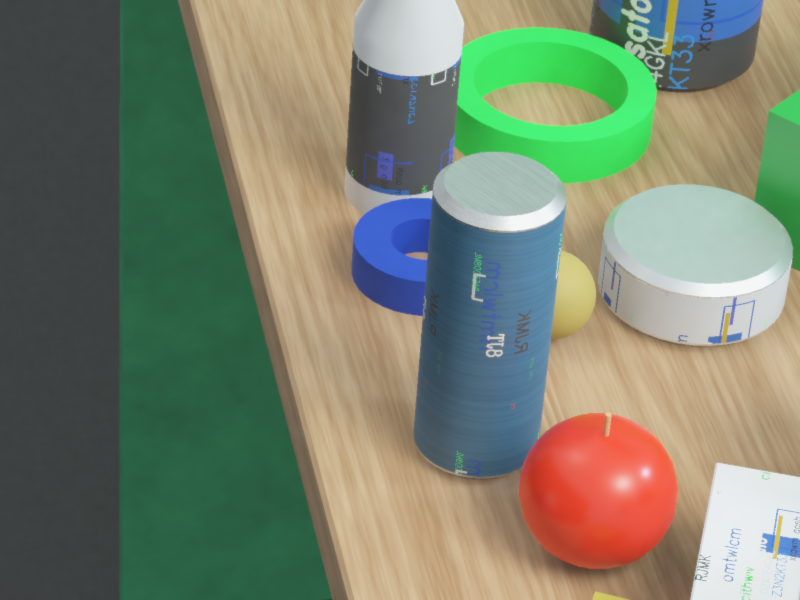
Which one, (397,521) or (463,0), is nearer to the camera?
(397,521)

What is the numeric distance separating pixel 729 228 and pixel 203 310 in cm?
64.9

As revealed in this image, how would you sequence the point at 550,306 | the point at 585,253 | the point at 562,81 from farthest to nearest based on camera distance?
the point at 562,81
the point at 585,253
the point at 550,306

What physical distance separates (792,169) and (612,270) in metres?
0.10

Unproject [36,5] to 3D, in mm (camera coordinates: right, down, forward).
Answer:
(-340, -275, 2681)

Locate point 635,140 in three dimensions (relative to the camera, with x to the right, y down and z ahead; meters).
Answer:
(0.113, -0.077, 1.382)

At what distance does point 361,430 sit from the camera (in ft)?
3.99

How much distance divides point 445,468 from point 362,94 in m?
0.20

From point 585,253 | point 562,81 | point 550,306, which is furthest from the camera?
point 562,81

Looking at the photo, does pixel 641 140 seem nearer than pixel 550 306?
No

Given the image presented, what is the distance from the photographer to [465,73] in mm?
1402

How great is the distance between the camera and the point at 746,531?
111.0 centimetres

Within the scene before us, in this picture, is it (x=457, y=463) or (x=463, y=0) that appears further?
(x=463, y=0)

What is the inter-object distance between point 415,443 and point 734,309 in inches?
6.37

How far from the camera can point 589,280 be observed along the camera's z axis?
4.127 ft

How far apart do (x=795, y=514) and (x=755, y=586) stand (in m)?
0.05

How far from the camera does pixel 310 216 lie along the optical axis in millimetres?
1339

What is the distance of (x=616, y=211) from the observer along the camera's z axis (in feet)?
4.25

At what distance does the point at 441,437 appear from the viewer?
118.2 cm

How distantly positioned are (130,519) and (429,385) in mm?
830

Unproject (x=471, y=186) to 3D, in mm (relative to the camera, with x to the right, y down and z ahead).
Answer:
(28, -45, 1129)

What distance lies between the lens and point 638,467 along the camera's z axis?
1.12 meters

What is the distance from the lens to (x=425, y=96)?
1300mm
